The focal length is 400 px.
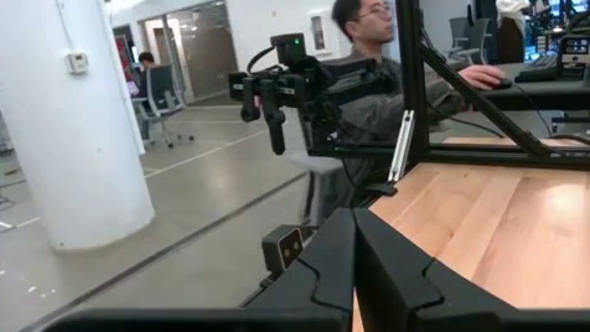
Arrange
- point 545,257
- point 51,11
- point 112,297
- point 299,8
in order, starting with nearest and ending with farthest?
1. point 545,257
2. point 112,297
3. point 51,11
4. point 299,8

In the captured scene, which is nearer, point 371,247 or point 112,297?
point 371,247

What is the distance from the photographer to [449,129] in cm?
86.8

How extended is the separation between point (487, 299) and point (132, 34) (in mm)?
5923

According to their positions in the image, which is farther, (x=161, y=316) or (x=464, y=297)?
(x=464, y=297)

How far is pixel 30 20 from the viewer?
87.61 inches

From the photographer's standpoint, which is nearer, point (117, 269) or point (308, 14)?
point (117, 269)

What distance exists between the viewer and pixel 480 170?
71.3 cm

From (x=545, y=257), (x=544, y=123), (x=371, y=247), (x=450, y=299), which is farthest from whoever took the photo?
(x=544, y=123)

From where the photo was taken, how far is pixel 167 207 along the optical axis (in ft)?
10.258

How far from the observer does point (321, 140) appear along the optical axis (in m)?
0.955

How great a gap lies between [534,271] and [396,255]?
1.397 ft

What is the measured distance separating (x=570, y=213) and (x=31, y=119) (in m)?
2.671

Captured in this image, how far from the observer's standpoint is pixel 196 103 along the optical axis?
5.634m

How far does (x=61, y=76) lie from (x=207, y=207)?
1.250 meters

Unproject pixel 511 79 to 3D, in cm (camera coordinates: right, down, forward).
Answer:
(61.7, -24.6, 110.5)

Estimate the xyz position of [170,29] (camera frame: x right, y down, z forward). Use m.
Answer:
(-1.607, -1.779, 5.276)

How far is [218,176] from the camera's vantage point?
3.631 metres

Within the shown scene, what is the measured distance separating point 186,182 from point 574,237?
3.411 meters

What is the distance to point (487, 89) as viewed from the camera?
1079 mm

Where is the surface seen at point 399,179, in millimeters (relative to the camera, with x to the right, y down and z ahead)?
(195, 24, 742)

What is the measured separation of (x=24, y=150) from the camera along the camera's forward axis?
2490mm

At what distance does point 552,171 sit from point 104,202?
2.586 m
